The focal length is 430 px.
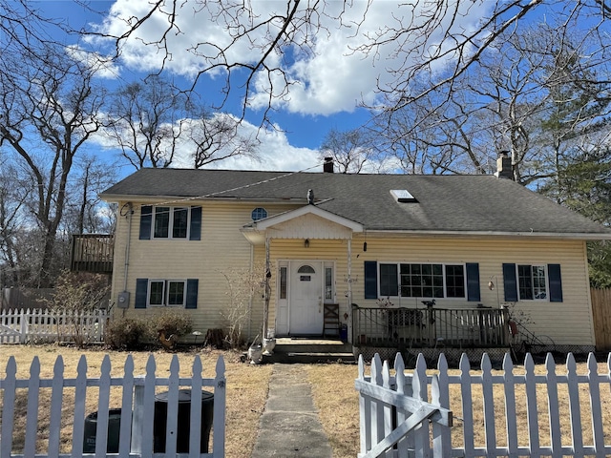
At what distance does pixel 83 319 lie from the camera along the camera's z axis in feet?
42.5

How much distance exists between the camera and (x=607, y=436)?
5285 millimetres

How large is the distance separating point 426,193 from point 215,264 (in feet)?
26.5

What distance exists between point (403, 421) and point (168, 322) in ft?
33.3

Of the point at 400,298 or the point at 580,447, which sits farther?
the point at 400,298

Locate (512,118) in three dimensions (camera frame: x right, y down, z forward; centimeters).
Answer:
(250, -133, 514)

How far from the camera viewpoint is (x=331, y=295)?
519 inches

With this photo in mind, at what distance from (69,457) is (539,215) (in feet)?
46.9

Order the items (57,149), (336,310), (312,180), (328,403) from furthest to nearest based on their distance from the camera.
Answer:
(57,149) > (312,180) > (336,310) > (328,403)

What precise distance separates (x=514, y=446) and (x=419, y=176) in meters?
15.0

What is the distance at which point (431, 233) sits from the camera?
12719mm

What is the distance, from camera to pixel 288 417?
19.2 feet

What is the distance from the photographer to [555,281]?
1305 cm

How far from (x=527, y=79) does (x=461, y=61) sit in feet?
3.00

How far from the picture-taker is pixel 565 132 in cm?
571

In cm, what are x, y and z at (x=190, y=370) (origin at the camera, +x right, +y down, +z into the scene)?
(-239, 294, 882)

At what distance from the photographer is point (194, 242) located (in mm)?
13688

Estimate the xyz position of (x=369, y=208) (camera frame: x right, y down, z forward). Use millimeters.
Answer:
(2156, -687, 14219)

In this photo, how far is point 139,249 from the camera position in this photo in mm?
13586

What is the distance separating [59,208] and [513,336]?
27.5 m

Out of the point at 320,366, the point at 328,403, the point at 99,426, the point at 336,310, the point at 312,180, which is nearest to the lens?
the point at 99,426

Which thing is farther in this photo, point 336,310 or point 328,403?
point 336,310

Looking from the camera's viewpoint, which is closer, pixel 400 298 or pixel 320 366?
pixel 320 366
